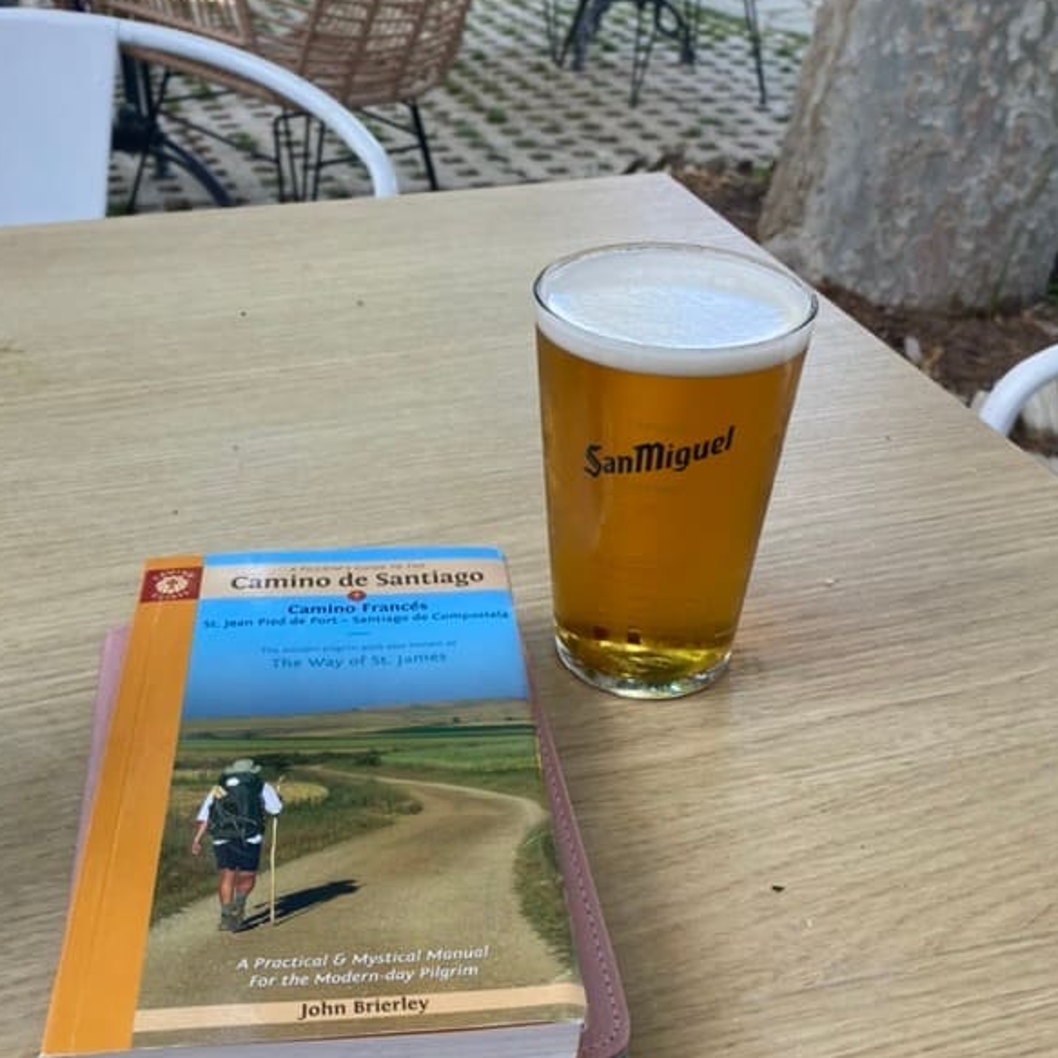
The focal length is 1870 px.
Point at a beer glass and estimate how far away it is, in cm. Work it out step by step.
Pixel: (661, 450)
Opposite edges: (636, 695), (681, 245)
Span in pixels = √((681 - 636)² + (695 - 245)²) = 452 px
True span ≈ 14.4 cm
Distance = focal length · true span / span in pixels = 1870 · 14.4 / 452 = 59.6 cm
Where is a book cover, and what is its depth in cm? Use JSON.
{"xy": [318, 837], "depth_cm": 51.6}
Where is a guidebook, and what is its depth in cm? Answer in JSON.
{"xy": [291, 913], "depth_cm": 49.2}
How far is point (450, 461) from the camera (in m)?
0.774
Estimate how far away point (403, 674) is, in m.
0.584
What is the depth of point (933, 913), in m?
0.541
